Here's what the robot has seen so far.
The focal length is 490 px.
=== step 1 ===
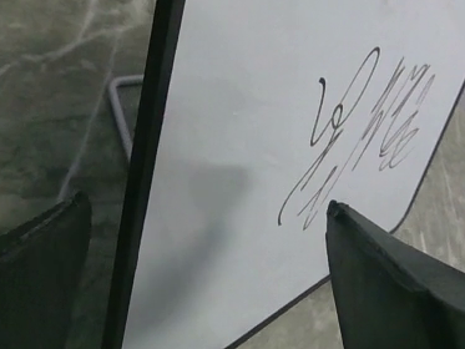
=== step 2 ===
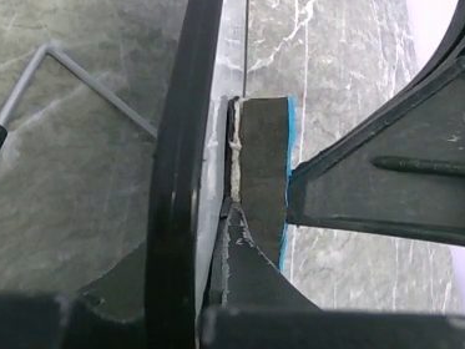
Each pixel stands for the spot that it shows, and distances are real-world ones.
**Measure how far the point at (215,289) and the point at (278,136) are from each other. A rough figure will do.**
Between the point at (215,289) and the point at (278,136), the distance is 0.08 m.

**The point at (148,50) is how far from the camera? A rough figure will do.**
The camera's distance to the point at (148,50) comes out to 0.32 m.

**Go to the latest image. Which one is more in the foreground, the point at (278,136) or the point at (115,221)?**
In the depth comparison of the point at (278,136) and the point at (115,221), the closer one is the point at (278,136).

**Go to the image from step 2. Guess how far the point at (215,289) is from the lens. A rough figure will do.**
The point at (215,289) appears at a camera distance of 0.08 m.

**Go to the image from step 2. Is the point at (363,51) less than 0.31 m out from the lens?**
no

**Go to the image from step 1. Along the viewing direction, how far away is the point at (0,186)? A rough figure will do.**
The point at (0,186) has a depth from the camera of 0.21 m.

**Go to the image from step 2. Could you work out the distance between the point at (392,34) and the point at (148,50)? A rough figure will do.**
The vector from the point at (392,34) to the point at (148,50) has a length of 0.53 m.

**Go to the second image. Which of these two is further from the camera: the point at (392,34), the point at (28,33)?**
Checking the point at (392,34) against the point at (28,33), the farther from the camera turns out to be the point at (392,34).

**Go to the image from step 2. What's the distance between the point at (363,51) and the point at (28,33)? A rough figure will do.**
A string stretched from the point at (363,51) to the point at (28,33) would measure 0.47 m.

